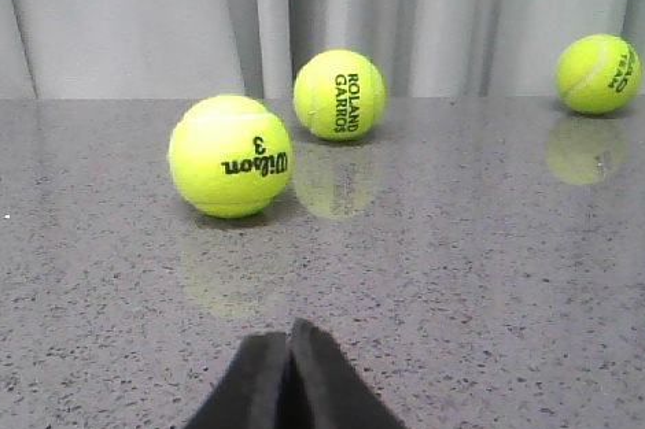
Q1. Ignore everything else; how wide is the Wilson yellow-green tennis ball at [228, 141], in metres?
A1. Around 0.066 metres.

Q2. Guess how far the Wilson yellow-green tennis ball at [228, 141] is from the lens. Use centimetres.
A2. Around 34.6 centimetres.

